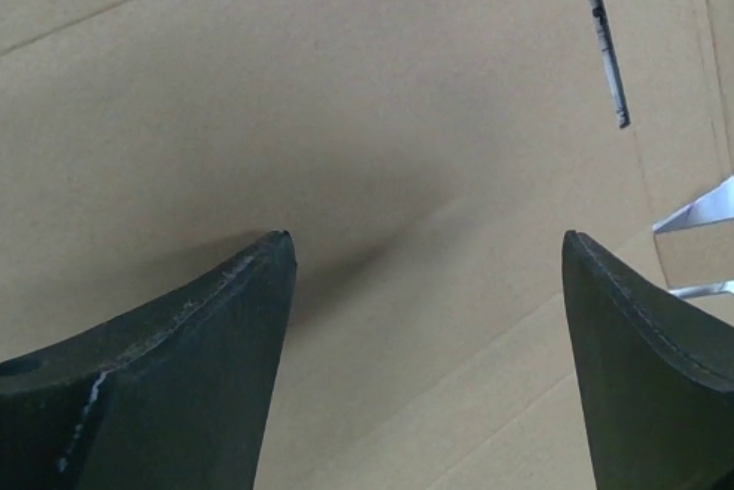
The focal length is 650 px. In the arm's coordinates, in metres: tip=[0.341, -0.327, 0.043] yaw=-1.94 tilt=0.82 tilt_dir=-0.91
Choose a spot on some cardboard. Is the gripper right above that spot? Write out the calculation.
Cardboard: at (212, 26)
Spot straight below the gripper: (381, 219)
Gap right in the image ≈ -0.040 m
Gap up in the image ≈ 0.050 m
Image right, in the arm's axes = (cos(yaw), sin(yaw)) = (cos(-1.94), sin(-1.94)) = (-0.361, -0.933)
Image up, in the arm's axes = (-sin(yaw), cos(yaw)) = (0.933, -0.361)
Move = gap right × image right + gap up × image up = -0.040 × (-0.361, -0.933) + 0.050 × (0.933, -0.361) = (0.061, 0.019) m
Target = tip + move = (0.341, -0.327) + (0.061, 0.019) = (0.402, -0.308) m
Distance to move = √(0.061² + 0.019²) = 0.064 m
Lined up (within 0.02 m)? 0.064 ≥ 0.02, so no
